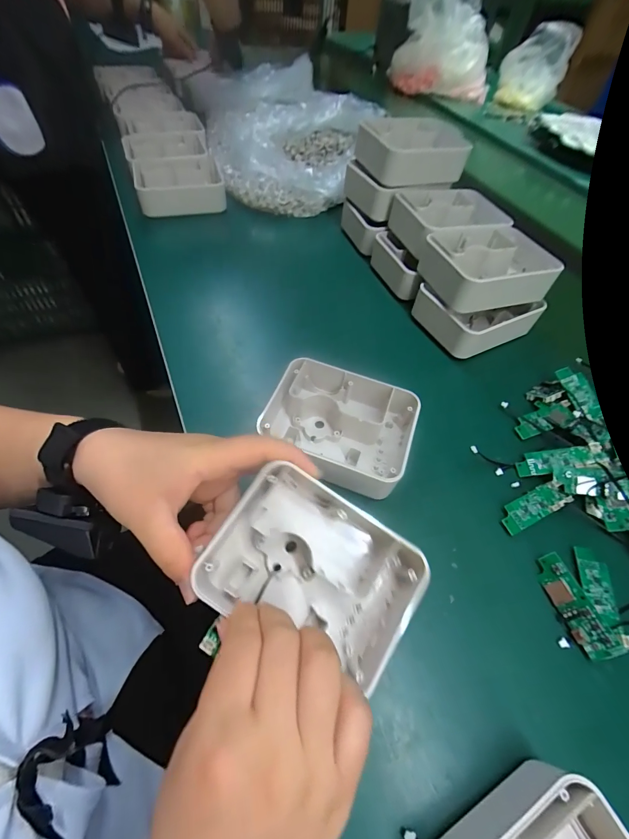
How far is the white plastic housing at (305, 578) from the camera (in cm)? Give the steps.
Endpoints: (222, 524), (406, 628)
Actual span: about 14.4 cm
Span in the image = sqrt((406 - 222)^2 + (628 - 524)^2) = 211 px
Focal length: about 360 px
Distance = focal length * actual span / span in the image = 360 * 14.4 / 211 = 24.6 cm
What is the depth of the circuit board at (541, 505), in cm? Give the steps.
Endpoints: (507, 532), (571, 495)
Actual span: about 6.4 cm
Span in the image = sqrt((571 - 507)^2 + (532 - 495)^2) = 74 px
Distance = focal length * actual span / span in the image = 360 * 6.4 / 74 = 31.1 cm
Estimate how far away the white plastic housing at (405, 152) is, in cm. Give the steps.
Endpoints: (354, 152), (471, 152)
Actual span: about 15.3 cm
Span in the image = 471 - 354 = 117 px
Distance = focal length * actual span / span in the image = 360 * 15.3 / 117 = 47.1 cm
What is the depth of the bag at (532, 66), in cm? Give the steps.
Endpoints: (557, 20), (518, 111)
Actual span: about 26.1 cm
Span in the image = sqrt((557 - 518)^2 + (111 - 20)^2) = 99 px
Distance = focal length * actual span / span in the image = 360 * 26.1 / 99 = 94.9 cm
